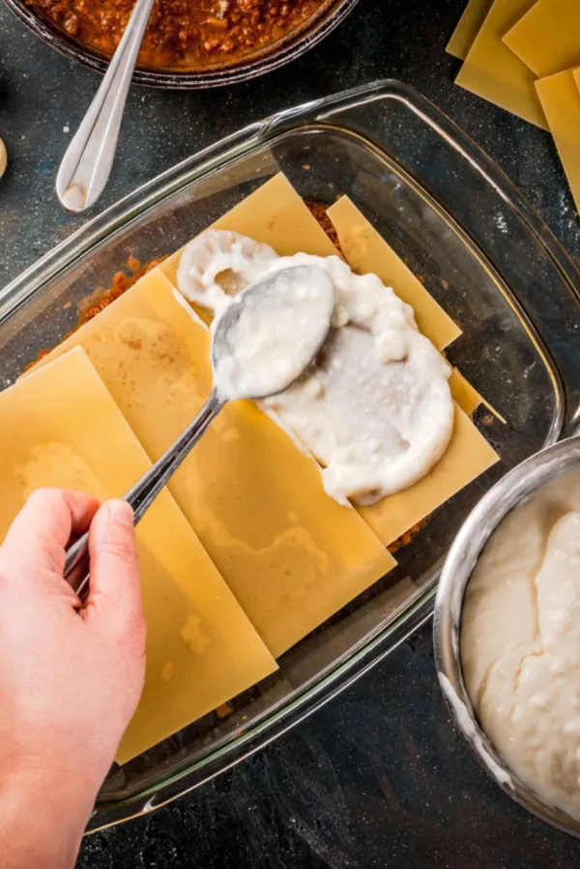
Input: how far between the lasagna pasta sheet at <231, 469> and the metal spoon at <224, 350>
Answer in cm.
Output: 5 centimeters
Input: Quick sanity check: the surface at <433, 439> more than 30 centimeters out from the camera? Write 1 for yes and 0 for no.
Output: 1
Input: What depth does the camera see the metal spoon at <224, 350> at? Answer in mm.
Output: 564 millimeters
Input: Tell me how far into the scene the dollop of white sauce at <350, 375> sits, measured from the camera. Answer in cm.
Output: 57 centimeters
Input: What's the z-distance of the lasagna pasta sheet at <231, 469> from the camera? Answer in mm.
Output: 574 millimeters
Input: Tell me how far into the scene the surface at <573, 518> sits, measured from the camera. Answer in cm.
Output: 51 centimeters
